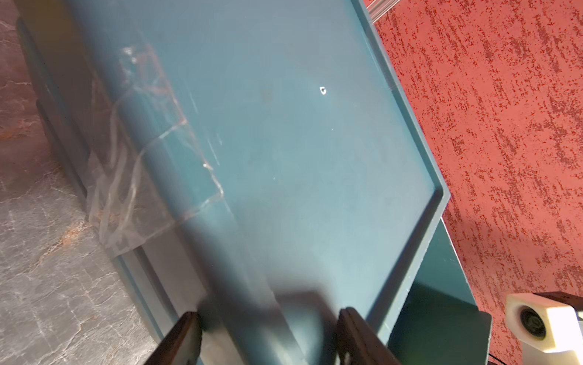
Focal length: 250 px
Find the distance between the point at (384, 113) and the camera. 17.5 cm
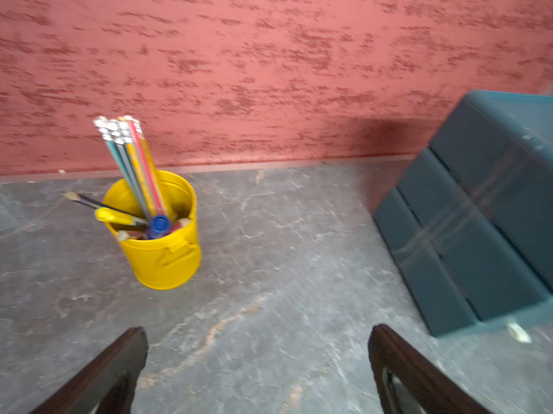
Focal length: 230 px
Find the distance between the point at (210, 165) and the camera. 46.1 cm
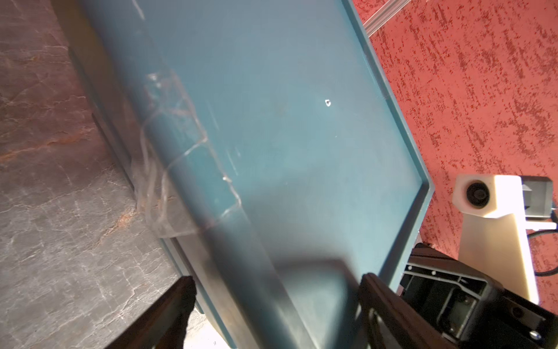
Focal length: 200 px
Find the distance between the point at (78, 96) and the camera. 22.7 cm
